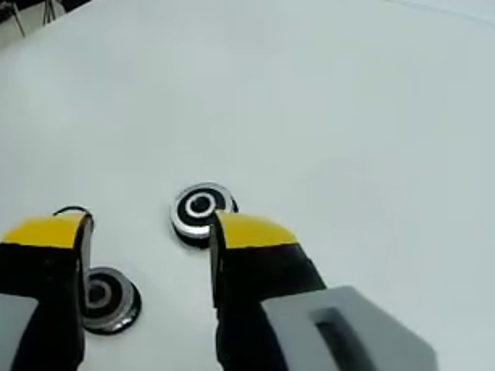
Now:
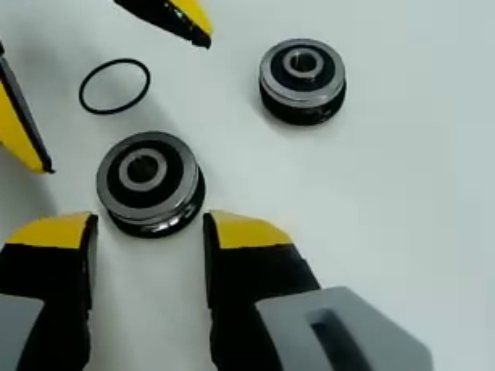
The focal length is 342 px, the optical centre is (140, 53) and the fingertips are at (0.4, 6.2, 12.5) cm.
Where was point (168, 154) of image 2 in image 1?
[111, 283]
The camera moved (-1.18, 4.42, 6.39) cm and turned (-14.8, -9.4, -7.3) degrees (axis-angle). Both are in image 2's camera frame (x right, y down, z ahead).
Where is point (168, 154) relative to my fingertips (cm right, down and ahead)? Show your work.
Same point in image 1: (111, 283)
Lens distortion: too large to triangulate
Estimated depth ~ 13.1 cm
Right of the camera = (x - centre x) * depth / focal length = (168 - 140) * 13.1 / 342 = 1.1 cm
Down from the camera = (y - centre y) * depth / focal length = (154 - 53) * 13.1 / 342 = 3.9 cm
Offset = (right, down, depth) - fingertips = (1.1, 3.9, 13.1) - (0.4, 6.2, 12.5) = (0.7, -2.3, 0.6) cm
Would the fingertips close on that exact spot? no
